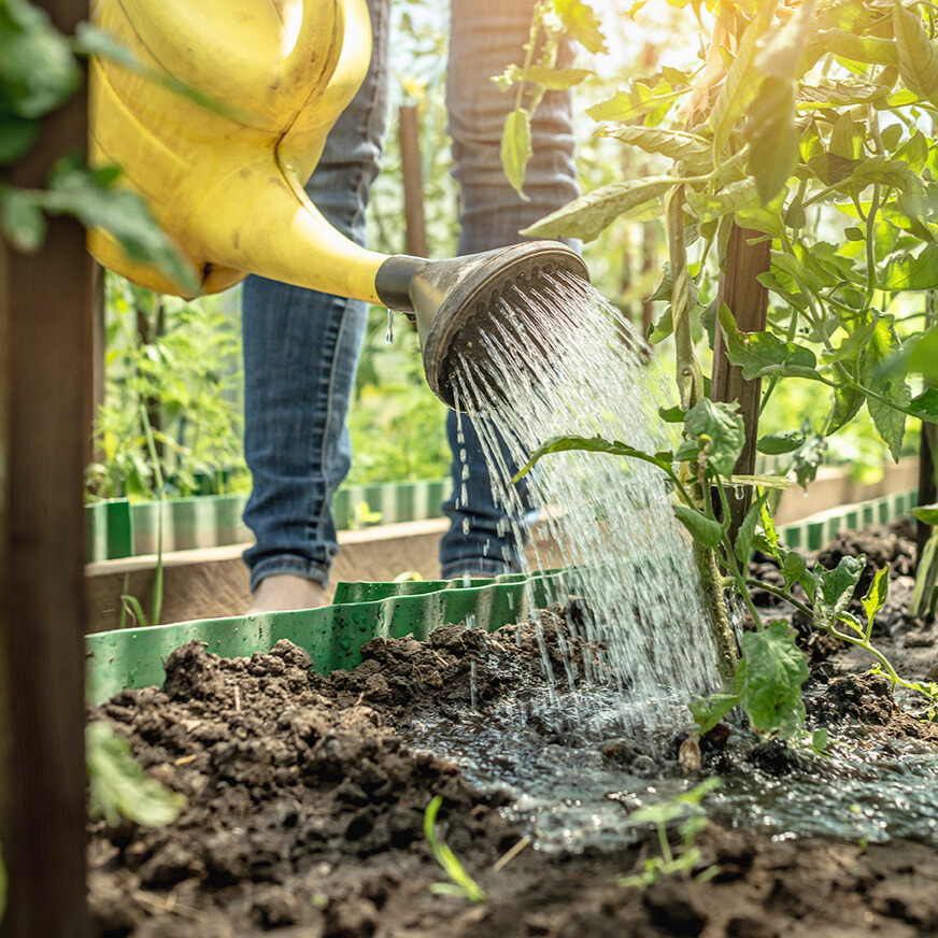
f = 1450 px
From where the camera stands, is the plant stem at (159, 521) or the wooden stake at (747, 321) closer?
The wooden stake.
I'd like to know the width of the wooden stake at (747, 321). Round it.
3 cm.
